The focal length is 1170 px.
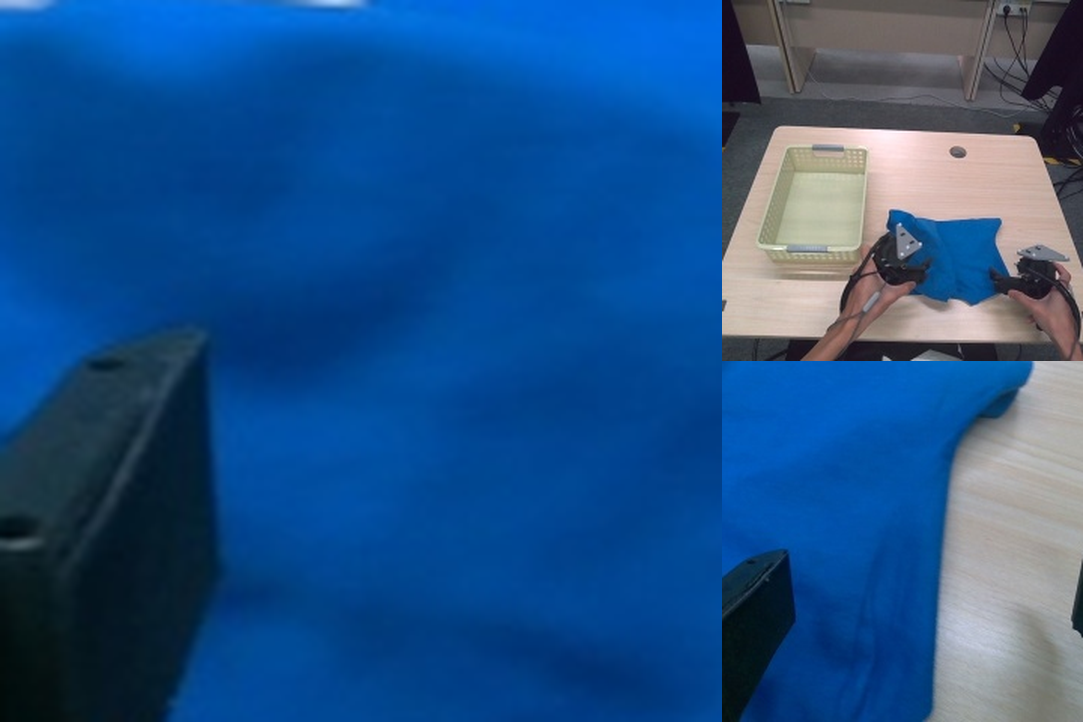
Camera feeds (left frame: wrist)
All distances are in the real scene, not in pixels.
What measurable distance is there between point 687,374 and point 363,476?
0.165 feet

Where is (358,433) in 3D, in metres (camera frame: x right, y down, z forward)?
(0.000, 0.011, 0.179)

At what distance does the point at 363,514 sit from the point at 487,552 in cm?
1.9

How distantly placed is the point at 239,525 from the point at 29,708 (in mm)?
104

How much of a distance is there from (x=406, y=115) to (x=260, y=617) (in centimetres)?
8.0

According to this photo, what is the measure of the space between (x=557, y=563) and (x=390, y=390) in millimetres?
37

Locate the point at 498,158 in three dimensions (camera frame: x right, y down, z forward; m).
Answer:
(0.022, -0.032, 0.184)

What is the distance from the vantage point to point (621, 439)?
0.559ft

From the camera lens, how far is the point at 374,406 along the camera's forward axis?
0.593ft

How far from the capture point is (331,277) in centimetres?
18.4

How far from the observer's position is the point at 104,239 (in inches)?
7.49

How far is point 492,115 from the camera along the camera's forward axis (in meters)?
0.185

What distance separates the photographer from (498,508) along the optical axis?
6.67 inches

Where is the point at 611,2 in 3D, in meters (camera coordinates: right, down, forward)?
(0.050, -0.071, 0.226)

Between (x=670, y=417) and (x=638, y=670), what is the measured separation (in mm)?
37

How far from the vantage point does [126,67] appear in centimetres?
19.4

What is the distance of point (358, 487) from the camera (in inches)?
6.85

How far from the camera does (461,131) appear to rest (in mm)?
185
